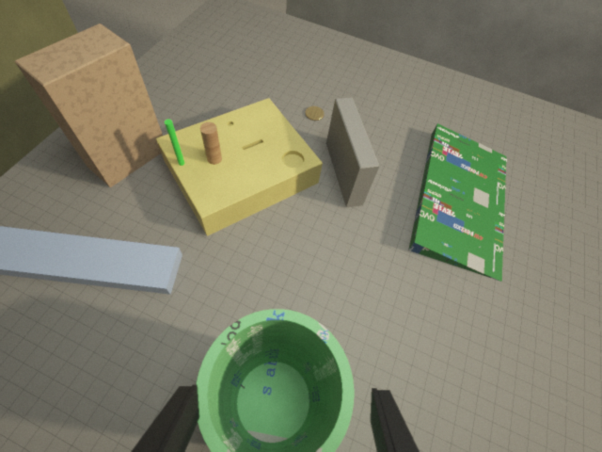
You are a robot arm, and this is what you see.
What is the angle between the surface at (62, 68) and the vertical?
About 90 deg.
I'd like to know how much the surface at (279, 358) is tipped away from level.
About 82 deg.
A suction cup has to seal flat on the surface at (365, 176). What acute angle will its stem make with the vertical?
About 90 deg.
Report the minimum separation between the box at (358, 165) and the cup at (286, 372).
About 129 mm.
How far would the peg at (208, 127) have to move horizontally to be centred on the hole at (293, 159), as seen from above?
About 65 mm.
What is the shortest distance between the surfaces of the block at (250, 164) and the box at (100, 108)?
About 8 mm.
